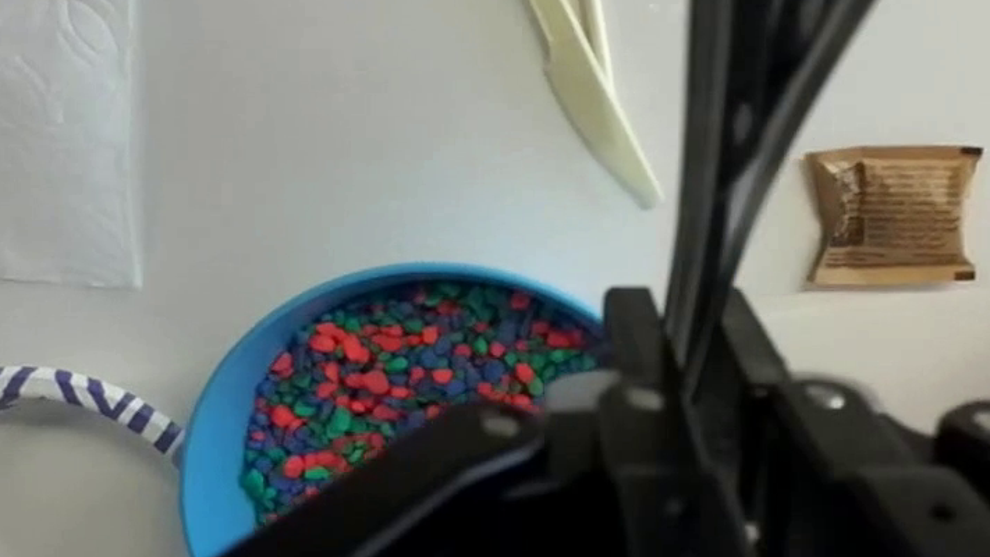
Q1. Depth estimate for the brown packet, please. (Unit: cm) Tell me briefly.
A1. Maybe 35.6 cm.

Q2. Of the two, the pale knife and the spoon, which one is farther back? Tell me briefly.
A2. The pale knife, I'd say.

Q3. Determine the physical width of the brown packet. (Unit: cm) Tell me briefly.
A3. My estimate is 4.8 cm.

